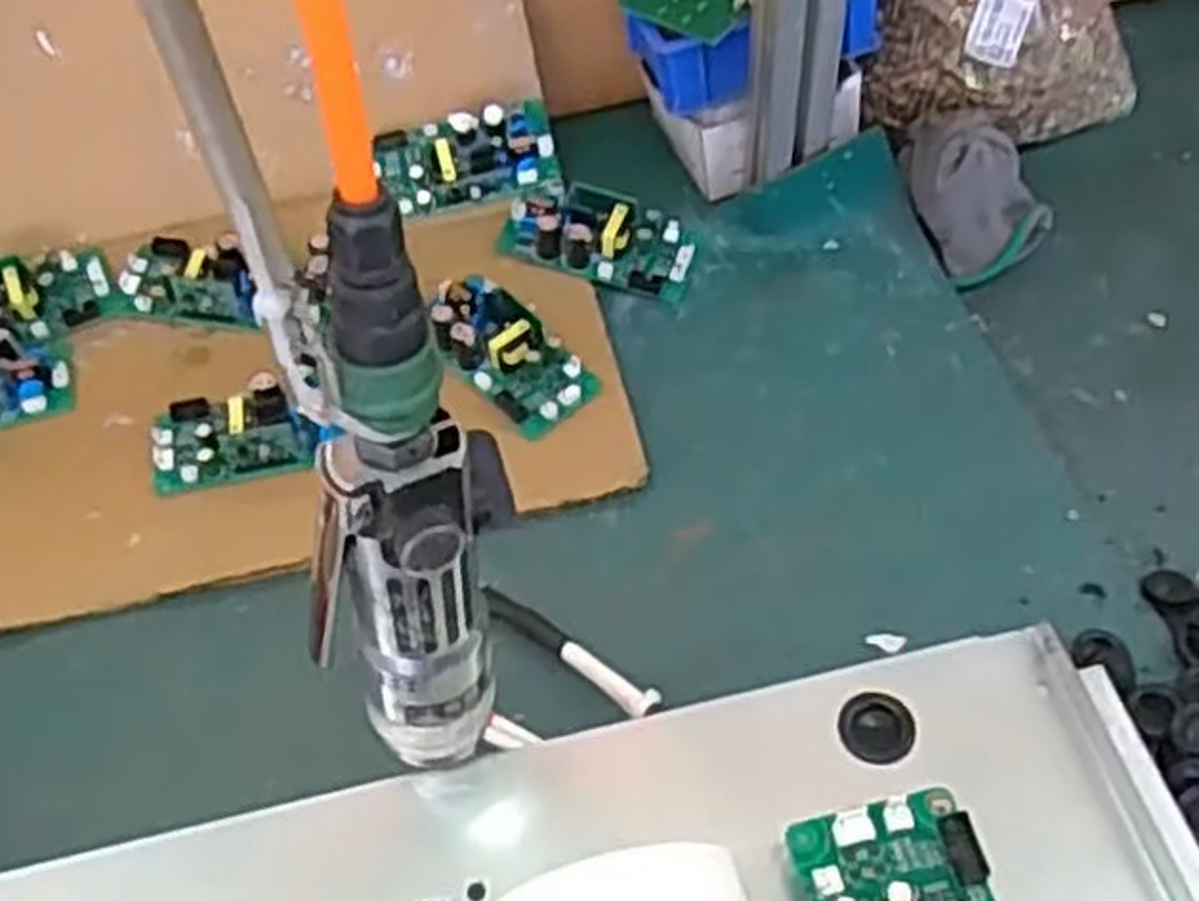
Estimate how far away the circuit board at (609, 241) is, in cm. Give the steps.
Edge pixels: (512, 205), (692, 269)
True span ≈ 11.7 cm
Span in the image = √((692 - 512)² + (269 - 205)²) = 191 px
Focal length ≈ 1260 px
Depth = focal length · true span / span in the image = 1260 · 11.7 / 191 = 77.2 cm
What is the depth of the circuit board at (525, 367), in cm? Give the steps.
Edge pixels: (439, 286), (570, 415)
True span ≈ 10.5 cm
Span in the image = √((570 - 439)² + (415 - 286)²) = 184 px
Depth = focal length · true span / span in the image = 1260 · 10.5 / 184 = 71.9 cm
